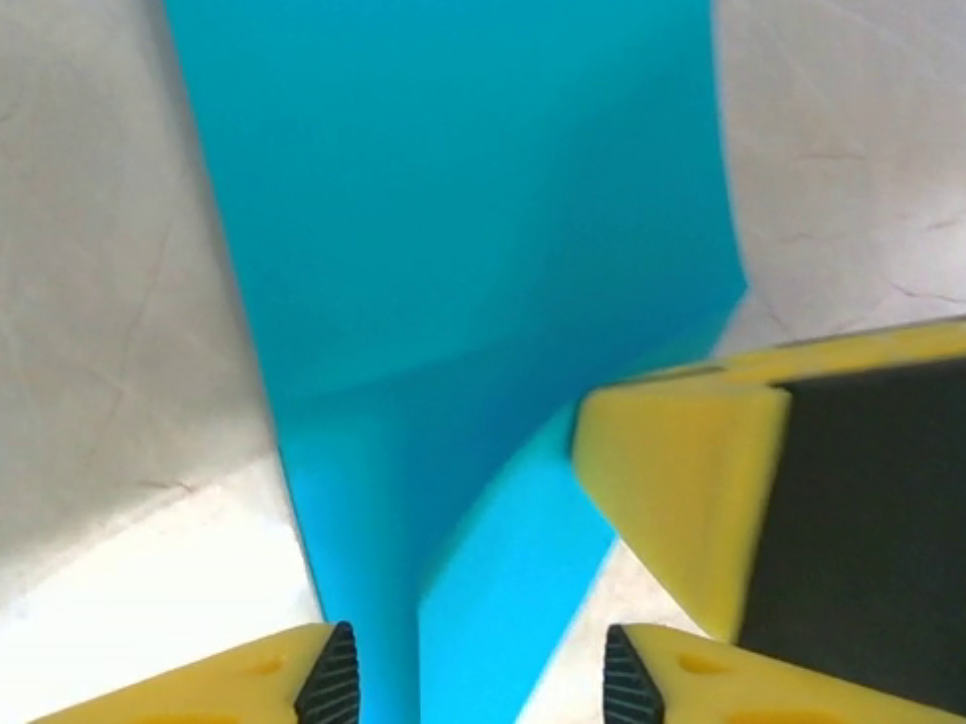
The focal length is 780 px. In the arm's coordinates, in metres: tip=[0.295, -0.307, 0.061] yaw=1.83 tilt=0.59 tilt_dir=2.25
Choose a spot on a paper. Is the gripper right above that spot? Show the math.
Paper: pixel (445, 189)
Where the gripper would land: (340, 533)
Offset right in the picture: about 0.021 m
Offset up in the picture: about 0.055 m
Picture right, in the arm's axes = (cos(yaw), sin(yaw)) = (cos(1.83), sin(1.83)) = (-0.256, 0.967)
Picture up, in the arm's axes = (-sin(yaw), cos(yaw)) = (-0.967, -0.256)
Move = offset right * picture right + offset up * picture up = 0.021 * (-0.256, 0.967) + 0.055 * (-0.967, -0.256) = (-0.059, 0.006) m
New position = tip + move = (0.295, -0.307) + (-0.059, 0.006) = (0.236, -0.301) m
Distance to move = sqrt((-0.059)^2 + 0.006^2) = 0.059 m
Lined up (within 0.02 m)? 0.059 >= 0.02, so no
